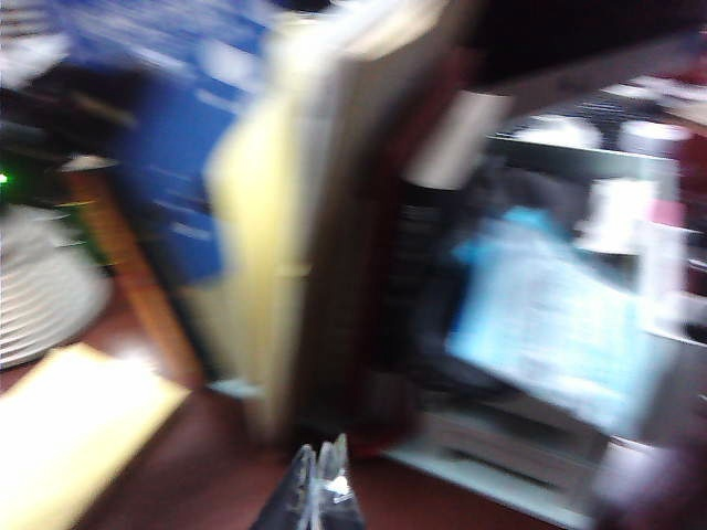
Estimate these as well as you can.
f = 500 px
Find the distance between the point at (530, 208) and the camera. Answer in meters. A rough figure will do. ~0.35 m
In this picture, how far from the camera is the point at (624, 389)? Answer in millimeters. ~266 mm
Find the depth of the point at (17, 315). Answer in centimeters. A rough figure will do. ~48 cm
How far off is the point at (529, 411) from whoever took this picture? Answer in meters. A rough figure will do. ~0.32 m
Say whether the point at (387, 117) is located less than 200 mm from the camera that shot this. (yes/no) no
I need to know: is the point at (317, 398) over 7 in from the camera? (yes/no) yes
